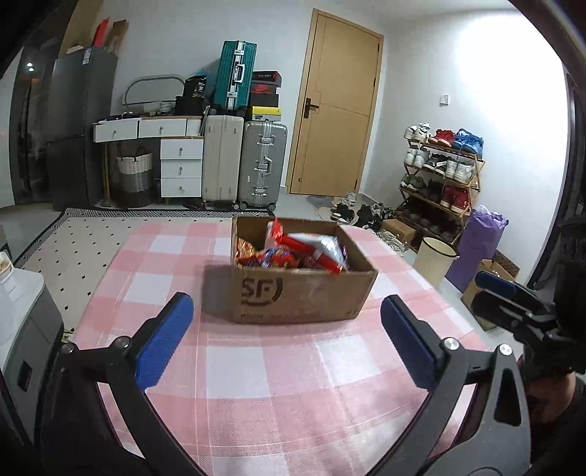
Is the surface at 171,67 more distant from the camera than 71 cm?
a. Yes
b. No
a. Yes
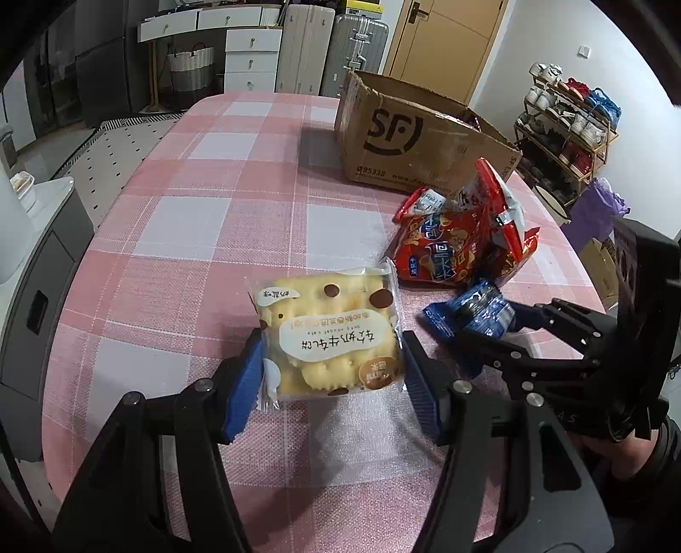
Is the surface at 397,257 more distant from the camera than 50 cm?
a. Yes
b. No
b. No
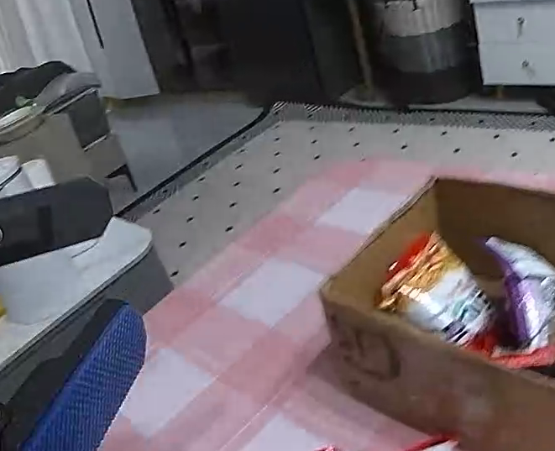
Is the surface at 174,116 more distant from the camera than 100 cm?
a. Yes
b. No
a. Yes
